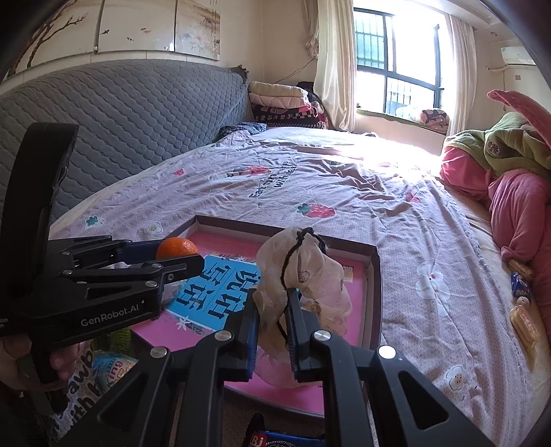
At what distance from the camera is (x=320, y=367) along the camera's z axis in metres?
0.067

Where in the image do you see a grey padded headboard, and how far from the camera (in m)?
[121, 117], 0.580 m

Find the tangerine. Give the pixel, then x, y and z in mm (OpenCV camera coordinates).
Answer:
(177, 248), at (-79, 6, 163)

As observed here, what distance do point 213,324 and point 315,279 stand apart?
144mm

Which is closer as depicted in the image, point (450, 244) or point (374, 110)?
point (450, 244)

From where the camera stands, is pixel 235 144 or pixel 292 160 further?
pixel 235 144

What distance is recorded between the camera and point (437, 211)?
404mm

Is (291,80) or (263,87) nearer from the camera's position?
(263,87)

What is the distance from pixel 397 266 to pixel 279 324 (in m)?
0.245

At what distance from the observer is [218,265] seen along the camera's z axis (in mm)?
291

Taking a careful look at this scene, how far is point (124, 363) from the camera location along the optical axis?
11.6 cm

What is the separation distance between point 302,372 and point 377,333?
131mm

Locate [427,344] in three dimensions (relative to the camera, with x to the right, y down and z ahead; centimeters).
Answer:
(16.9, 11.4, 16.5)

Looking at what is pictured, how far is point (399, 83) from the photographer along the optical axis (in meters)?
2.130

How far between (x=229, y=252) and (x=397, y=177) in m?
0.575

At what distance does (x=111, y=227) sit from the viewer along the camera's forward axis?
36.8cm

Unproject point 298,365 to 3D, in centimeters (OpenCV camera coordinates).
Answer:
(0.9, 4.6, 6.9)

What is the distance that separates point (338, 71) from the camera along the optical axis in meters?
1.784

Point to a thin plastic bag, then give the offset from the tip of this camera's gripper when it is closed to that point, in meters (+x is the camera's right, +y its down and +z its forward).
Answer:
(303, 272), offset (0.015, -0.020, -0.019)

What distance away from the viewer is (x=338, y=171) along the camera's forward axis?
1.940 feet
